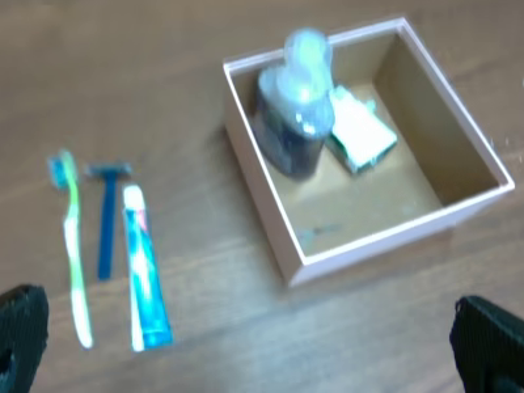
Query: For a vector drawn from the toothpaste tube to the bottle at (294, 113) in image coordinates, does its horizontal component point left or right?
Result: right
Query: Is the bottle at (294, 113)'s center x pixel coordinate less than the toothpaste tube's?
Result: no
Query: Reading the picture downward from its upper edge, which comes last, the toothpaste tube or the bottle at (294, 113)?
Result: the toothpaste tube
